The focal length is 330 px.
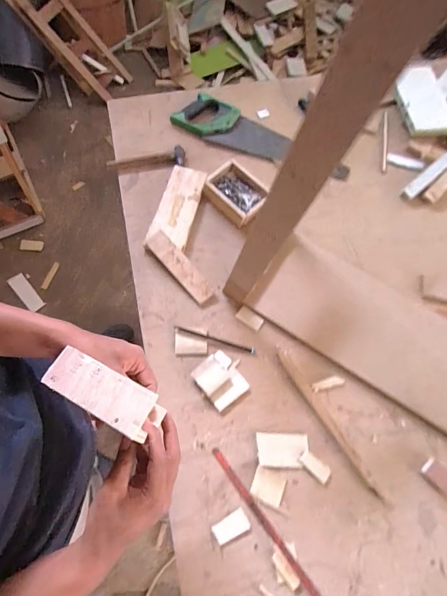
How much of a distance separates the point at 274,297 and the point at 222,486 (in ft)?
1.19

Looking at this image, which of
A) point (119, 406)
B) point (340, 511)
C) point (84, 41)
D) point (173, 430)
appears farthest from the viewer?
point (84, 41)

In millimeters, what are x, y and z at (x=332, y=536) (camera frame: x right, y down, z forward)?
(168, 398, 584)

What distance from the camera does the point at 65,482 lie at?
397mm

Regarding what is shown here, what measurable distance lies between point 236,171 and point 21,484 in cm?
71.3

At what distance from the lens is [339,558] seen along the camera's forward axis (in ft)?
1.90

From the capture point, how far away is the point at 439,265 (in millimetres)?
813

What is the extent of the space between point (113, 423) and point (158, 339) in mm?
360

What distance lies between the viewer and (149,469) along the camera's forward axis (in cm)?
34.4

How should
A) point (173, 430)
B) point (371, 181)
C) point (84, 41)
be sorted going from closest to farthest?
point (173, 430) < point (371, 181) < point (84, 41)

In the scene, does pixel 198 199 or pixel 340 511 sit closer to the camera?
pixel 340 511

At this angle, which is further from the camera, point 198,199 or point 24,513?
point 198,199

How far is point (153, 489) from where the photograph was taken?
0.34 metres

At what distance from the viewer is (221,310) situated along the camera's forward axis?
0.69m

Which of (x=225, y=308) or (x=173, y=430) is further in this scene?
(x=225, y=308)

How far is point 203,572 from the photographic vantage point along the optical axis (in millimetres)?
527

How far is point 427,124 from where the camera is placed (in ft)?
2.95

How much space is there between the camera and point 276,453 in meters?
0.61

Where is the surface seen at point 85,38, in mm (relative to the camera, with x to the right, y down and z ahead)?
(-736, -1339, 1654)

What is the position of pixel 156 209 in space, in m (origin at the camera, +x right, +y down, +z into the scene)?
(-0.162, -0.196, 0.742)

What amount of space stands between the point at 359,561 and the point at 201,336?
1.472ft

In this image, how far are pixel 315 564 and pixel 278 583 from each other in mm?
67

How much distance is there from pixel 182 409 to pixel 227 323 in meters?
0.19
